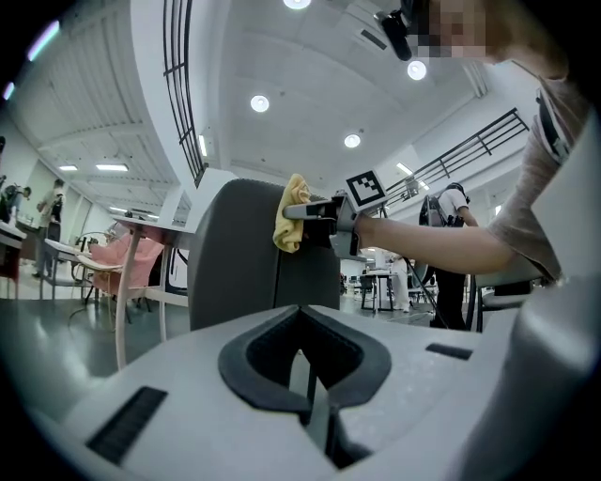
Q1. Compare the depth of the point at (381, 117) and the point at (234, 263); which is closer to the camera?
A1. the point at (234, 263)

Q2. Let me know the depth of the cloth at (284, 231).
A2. 26 cm

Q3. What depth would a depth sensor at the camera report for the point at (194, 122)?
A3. 247 cm

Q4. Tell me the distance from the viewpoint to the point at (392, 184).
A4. 633 cm

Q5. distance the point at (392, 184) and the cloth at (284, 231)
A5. 821 cm

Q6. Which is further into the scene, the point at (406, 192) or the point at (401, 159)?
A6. the point at (401, 159)

